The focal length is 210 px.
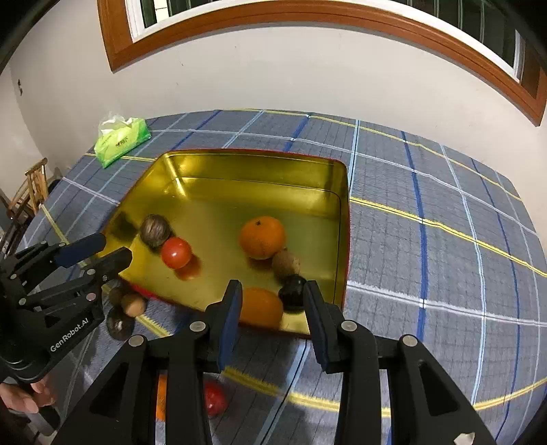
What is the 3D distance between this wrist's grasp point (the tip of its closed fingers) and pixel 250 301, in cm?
2.7

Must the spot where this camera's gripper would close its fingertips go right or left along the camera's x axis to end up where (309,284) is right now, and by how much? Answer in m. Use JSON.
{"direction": "right", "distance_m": 0.019}

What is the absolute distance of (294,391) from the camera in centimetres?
12.8

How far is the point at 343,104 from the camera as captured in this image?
45.2 cm

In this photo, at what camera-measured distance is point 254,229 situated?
0.181 metres

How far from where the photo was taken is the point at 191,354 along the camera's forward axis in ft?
0.197

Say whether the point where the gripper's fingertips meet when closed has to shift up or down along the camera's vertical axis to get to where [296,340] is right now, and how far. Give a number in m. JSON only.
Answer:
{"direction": "down", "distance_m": 0.051}

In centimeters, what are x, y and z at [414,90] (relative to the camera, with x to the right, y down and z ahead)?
(35.2, -35.2, 34.5)

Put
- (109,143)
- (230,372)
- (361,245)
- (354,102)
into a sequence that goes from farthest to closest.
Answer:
(354,102) → (109,143) → (361,245) → (230,372)

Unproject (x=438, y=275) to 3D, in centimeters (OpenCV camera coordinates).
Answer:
(18.1, 4.7, 17.4)

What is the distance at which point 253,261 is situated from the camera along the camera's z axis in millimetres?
199

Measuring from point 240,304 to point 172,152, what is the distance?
9.06 inches

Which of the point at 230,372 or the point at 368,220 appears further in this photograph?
the point at 368,220

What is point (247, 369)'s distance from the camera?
0.140 metres

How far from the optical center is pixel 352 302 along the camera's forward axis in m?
0.170

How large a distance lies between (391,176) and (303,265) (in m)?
0.200

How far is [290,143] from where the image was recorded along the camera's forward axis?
0.322 metres

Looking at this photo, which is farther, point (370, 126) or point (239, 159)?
point (370, 126)

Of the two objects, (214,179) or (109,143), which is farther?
(109,143)

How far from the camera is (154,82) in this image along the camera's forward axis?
51.0 cm

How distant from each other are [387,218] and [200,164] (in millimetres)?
243

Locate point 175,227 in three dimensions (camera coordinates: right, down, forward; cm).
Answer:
(-11.4, -0.6, 23.0)

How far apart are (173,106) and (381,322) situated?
2.625 ft

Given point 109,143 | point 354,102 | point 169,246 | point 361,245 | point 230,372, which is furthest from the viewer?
point 354,102

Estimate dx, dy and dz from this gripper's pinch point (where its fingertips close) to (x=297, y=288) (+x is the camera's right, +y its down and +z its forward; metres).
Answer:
(0.018, 0.007, 0.028)

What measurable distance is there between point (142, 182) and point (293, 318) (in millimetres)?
228

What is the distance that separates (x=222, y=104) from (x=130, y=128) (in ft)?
1.001
